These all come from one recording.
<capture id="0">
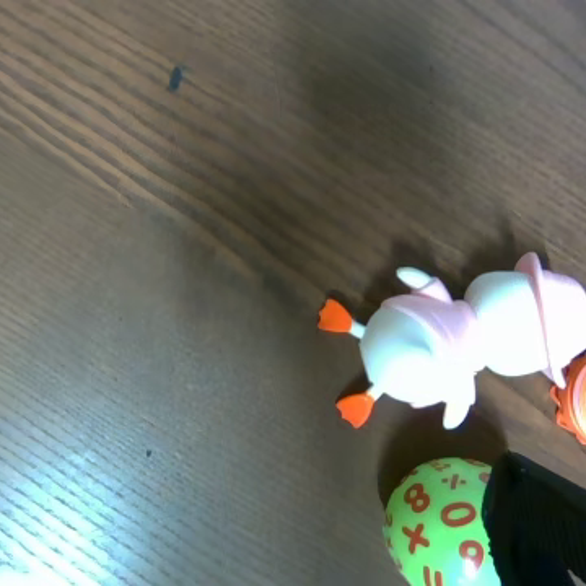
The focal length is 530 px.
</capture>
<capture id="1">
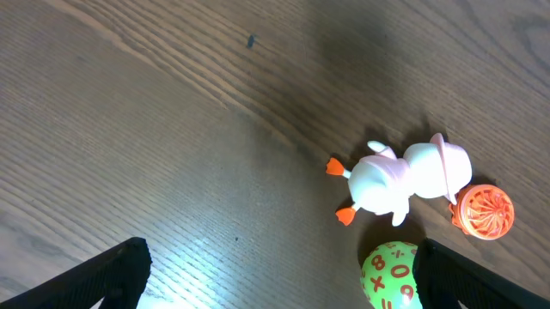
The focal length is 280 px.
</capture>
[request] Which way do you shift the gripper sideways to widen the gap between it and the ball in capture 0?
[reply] Left.
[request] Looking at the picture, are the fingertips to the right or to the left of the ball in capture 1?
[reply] Left.
